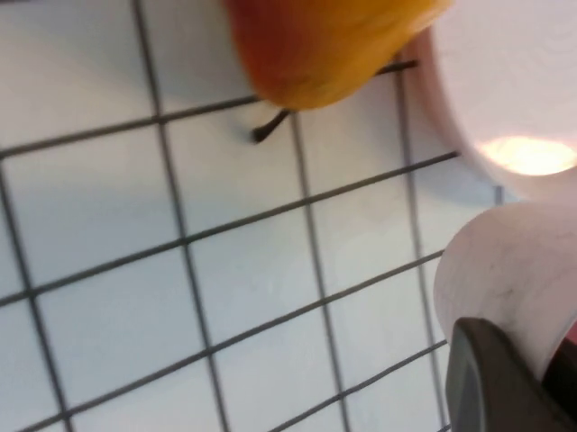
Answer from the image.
Out of the spot at column 2, row 191 and the spot at column 473, row 81, closest to the camera is the spot at column 2, row 191.
The range from the camera to the spot at column 70, row 120 is 18.3 cm.
The camera depth at the spot at column 230, row 326 is 21.2 cm.
Between the spot at column 297, row 306 and the spot at column 28, row 179, the greater distance from the camera belongs to the spot at column 297, row 306.
Measured from the camera, the spot at column 39, row 350 is 18.3 cm away.
The distance separating the spot at column 39, row 350 and the spot at column 230, row 326 is roughly 6.7 cm.
Taking depth into account, the spot at column 2, row 191 and the spot at column 70, row 120 are 3.1 cm apart.
